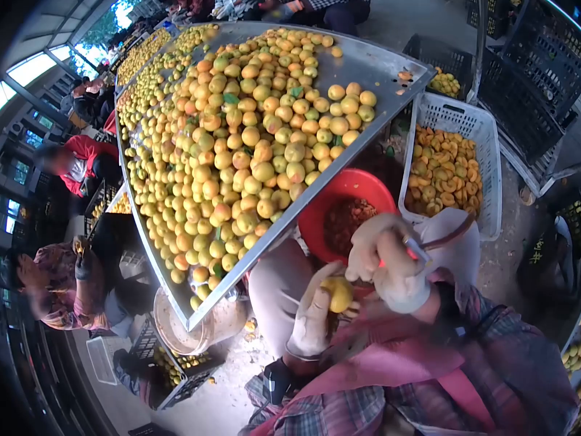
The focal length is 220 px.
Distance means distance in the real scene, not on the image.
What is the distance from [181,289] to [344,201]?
646mm

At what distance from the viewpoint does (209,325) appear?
649 millimetres

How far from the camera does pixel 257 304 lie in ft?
1.47

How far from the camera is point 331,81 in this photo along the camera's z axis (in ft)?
2.07

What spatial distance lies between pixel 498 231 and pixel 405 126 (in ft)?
2.12

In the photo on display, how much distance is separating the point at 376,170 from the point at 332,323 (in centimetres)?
69.0

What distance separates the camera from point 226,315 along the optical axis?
2.523ft

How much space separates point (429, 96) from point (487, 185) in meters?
0.40

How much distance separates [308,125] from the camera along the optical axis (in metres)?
0.55

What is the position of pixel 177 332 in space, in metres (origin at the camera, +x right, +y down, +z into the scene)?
(-0.483, 0.470, 0.757)

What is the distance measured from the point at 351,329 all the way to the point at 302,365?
0.418ft

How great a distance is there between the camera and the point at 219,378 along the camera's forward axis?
874 millimetres

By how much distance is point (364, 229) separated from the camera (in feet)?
0.68

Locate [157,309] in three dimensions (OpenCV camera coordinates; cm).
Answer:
(-54.9, 36.7, 73.6)

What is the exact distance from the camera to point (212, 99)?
53.5cm

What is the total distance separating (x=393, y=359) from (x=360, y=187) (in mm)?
594

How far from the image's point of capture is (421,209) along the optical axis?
0.67m

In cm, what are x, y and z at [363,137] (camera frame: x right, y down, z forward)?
(16.8, -19.0, 47.8)
